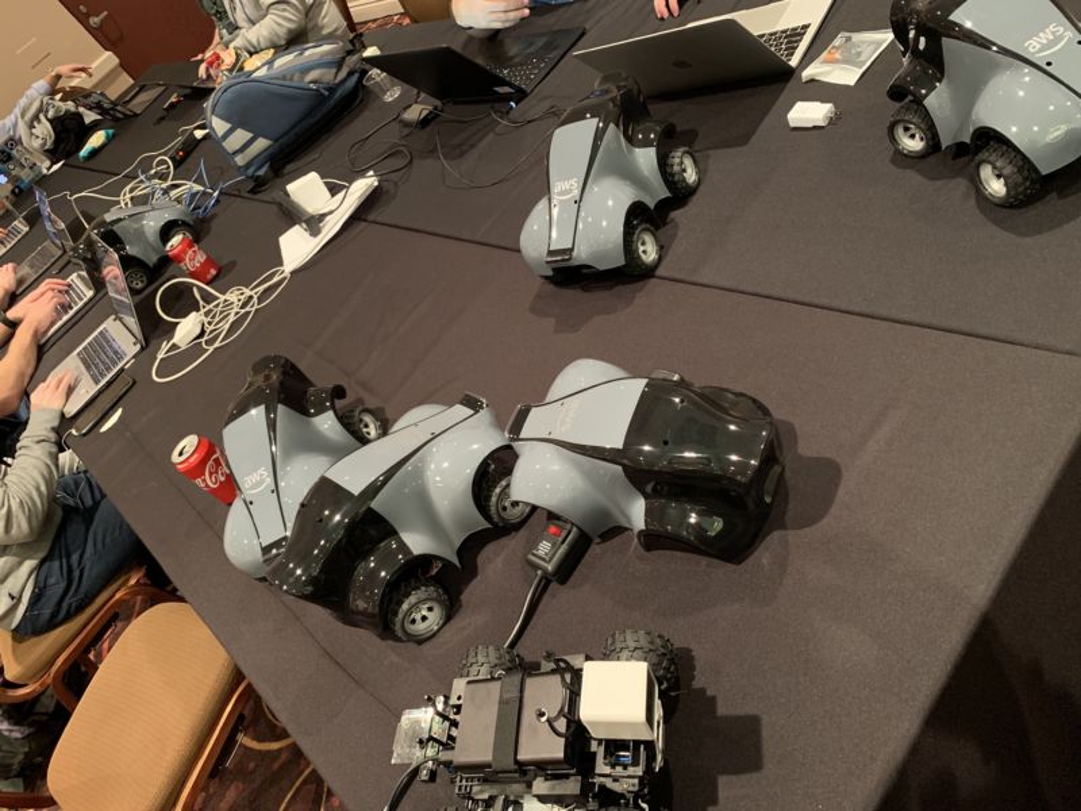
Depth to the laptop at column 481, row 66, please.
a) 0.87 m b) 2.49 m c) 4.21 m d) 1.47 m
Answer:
d
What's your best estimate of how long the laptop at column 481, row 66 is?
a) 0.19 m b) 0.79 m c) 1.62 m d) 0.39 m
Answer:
d
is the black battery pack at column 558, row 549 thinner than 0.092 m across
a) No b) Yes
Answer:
b
